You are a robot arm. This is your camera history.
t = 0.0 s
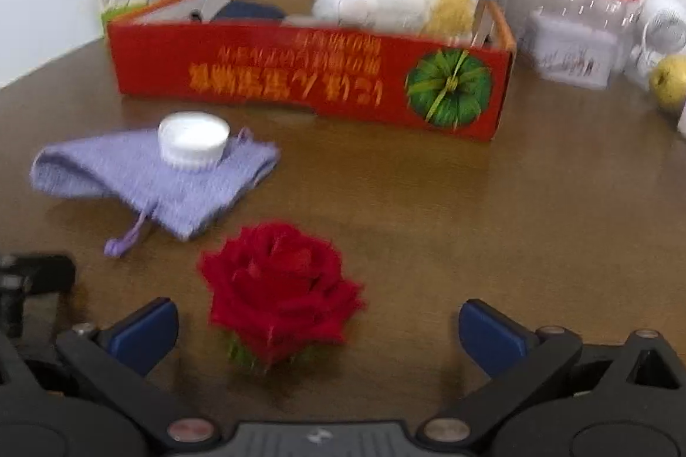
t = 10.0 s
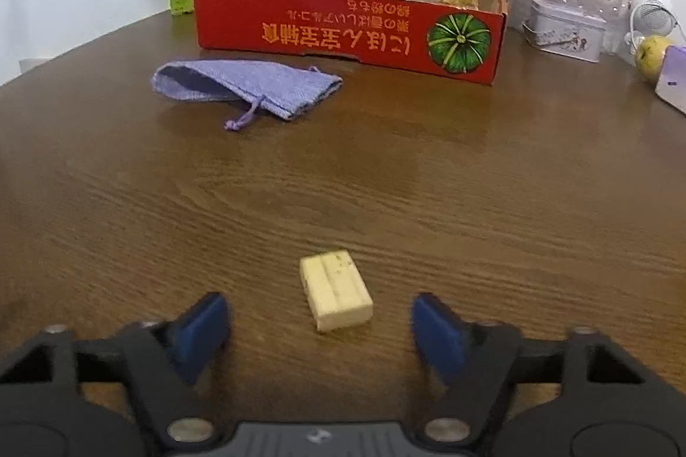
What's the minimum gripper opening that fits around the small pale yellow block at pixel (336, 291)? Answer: I'd estimate 0.9 in.
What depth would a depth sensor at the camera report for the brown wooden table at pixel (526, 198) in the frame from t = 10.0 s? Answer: 9.2 in, roughly.
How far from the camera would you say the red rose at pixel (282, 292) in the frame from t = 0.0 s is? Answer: Looks like 5.7 in.
